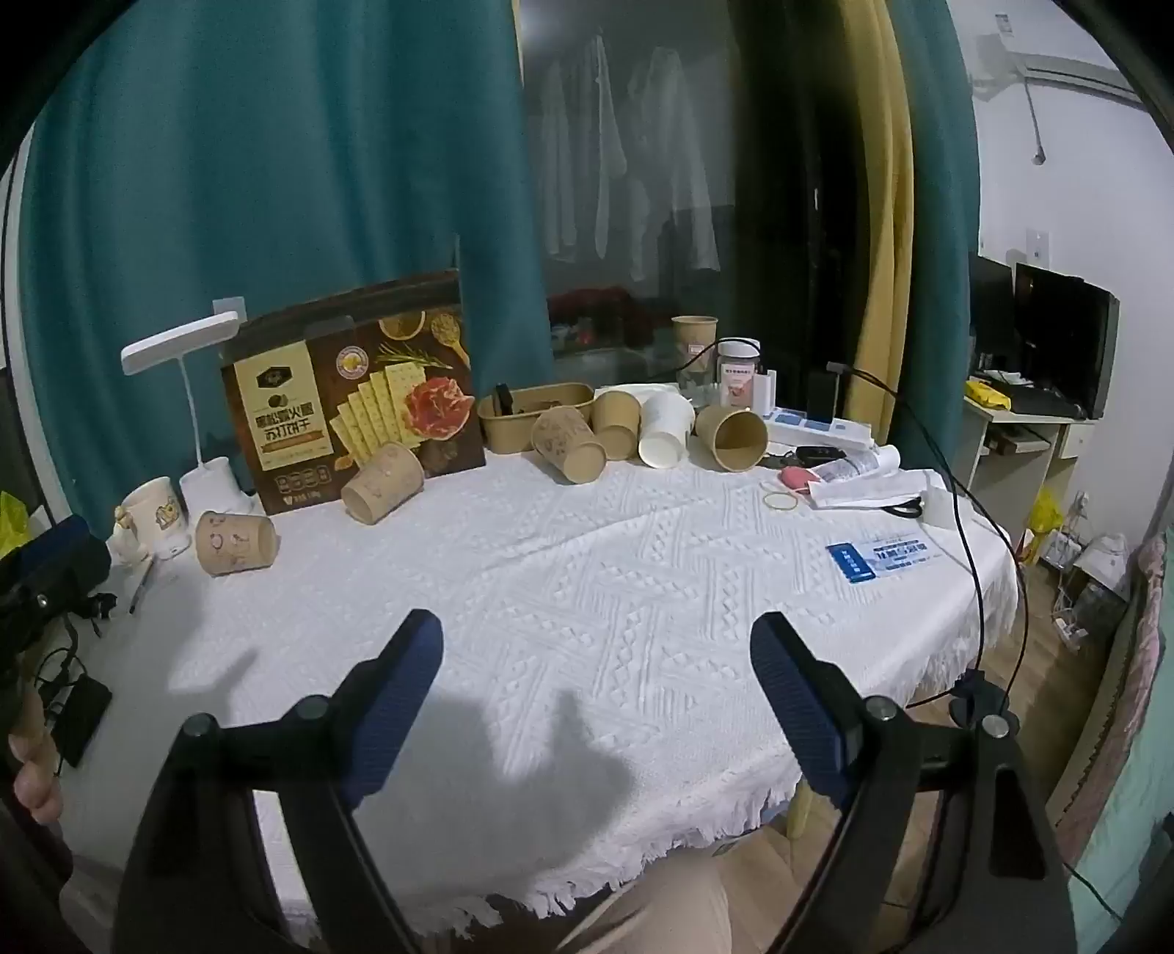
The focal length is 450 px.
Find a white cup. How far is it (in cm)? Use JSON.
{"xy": [666, 415], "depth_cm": 54.5}
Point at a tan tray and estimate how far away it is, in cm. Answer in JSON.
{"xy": [507, 435], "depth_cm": 60.8}
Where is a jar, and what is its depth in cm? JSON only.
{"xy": [735, 352], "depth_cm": 63.5}
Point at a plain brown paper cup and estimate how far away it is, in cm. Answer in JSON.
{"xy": [389, 478], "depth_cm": 47.9}
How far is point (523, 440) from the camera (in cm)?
61.2
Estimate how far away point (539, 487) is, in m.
0.528
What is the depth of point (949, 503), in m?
0.373
